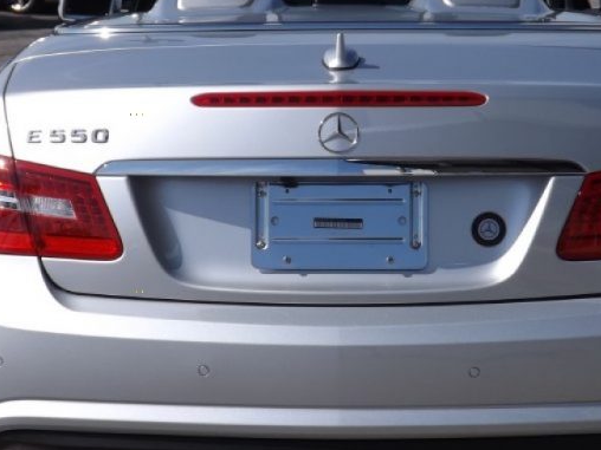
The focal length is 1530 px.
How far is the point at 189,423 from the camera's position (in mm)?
3060

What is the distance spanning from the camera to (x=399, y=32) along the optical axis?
3.55 metres

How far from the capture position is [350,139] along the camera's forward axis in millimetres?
3048

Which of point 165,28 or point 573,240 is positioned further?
point 165,28

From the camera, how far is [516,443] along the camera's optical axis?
304 centimetres

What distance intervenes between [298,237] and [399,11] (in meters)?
1.42

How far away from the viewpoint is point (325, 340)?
9.89 feet

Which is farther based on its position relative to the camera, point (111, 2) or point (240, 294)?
point (111, 2)

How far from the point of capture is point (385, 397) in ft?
9.92

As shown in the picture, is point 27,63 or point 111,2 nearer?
point 27,63

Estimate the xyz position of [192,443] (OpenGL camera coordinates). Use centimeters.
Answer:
(-22, -44, -307)

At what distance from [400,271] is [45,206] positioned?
745 mm

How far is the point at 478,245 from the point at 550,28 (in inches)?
32.0

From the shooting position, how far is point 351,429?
119 inches

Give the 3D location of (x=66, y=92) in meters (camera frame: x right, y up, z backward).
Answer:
(-0.48, 0.27, -3.20)

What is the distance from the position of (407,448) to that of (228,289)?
0.48 metres

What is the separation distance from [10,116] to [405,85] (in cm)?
83

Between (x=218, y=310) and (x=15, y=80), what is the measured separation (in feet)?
2.32

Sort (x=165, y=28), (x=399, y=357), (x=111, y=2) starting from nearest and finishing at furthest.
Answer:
(x=399, y=357)
(x=165, y=28)
(x=111, y=2)

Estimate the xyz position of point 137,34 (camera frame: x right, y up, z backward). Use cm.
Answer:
(-39, 45, -366)

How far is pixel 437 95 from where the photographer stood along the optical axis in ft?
10.1

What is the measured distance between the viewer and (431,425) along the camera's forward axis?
302cm

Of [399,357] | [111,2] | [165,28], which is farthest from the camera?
[111,2]
